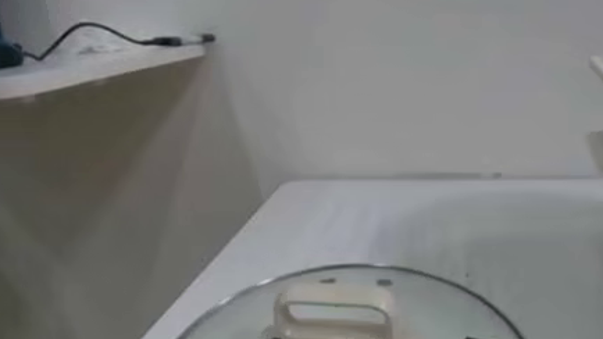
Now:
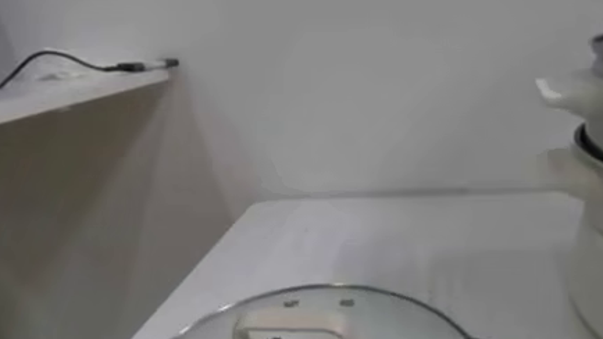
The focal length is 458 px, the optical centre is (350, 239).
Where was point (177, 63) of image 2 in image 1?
[213, 38]
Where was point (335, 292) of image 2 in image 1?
[371, 272]
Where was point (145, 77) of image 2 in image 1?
[180, 51]
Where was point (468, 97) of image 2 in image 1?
[508, 79]
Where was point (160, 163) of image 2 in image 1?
[192, 139]
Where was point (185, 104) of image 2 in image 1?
[219, 81]
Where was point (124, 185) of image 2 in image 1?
[156, 161]
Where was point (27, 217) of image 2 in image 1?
[61, 190]
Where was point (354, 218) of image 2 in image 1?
[387, 200]
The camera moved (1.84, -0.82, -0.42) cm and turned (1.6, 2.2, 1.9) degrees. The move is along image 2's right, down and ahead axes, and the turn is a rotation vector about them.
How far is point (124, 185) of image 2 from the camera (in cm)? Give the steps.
Same point in image 1: (156, 161)
Lens distortion: small
Corrected for the turn = (156, 161) rotated by (-1.6, -2.2, -1.9) degrees = (133, 180)
Shift in x = 133 - 124 = 9 px, too small to triangulate
Depth by eye ≈ 75.4 cm
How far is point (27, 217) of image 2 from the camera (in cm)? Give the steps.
Same point in image 1: (61, 190)
Lens distortion: small
Corrected for the turn = (61, 190) rotated by (-1.6, -2.2, -1.9) degrees = (35, 212)
Shift in x = 35 - 27 = 8 px, too small to triangulate
Depth by eye ≈ 80.5 cm
